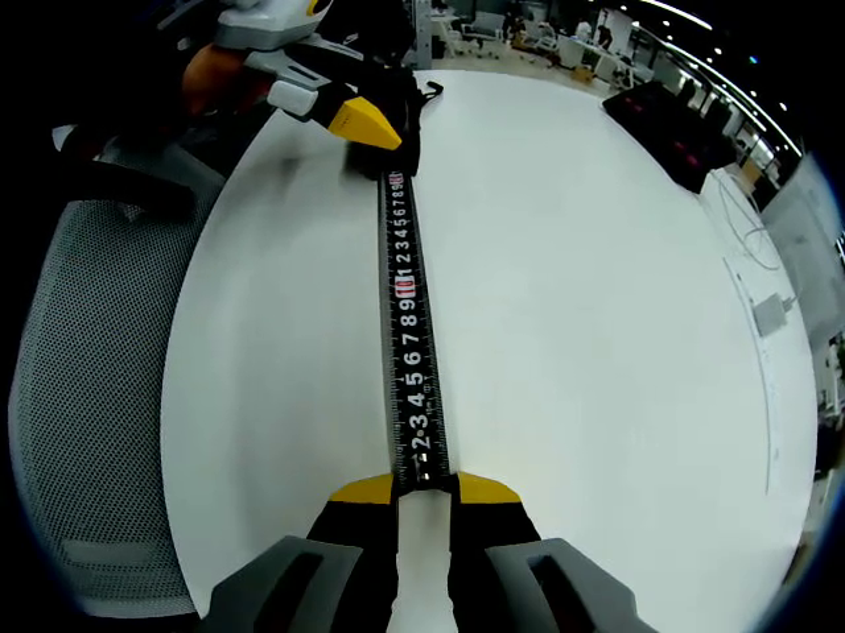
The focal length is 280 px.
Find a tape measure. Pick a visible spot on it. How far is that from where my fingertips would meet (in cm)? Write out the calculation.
Where the fingertips would meet: at (434, 463), depth ≈ 12.5 cm
Tape measure: at (415, 408), depth ≈ 11.9 cm
Ahead = object depth − fingertip depth = 11.9 − 12.5 = -0.6 cm
Right of the fingertips ≈ -0.9 cm
Down from the fingertips ≈ -3.0 cm
Distance = √(ahead² + right² + down²) = √((-0.6)² + (-0.9)² + (-3.0)²) = 3.2 cm
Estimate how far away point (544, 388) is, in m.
0.139
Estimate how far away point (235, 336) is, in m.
0.155
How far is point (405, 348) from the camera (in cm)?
12.9
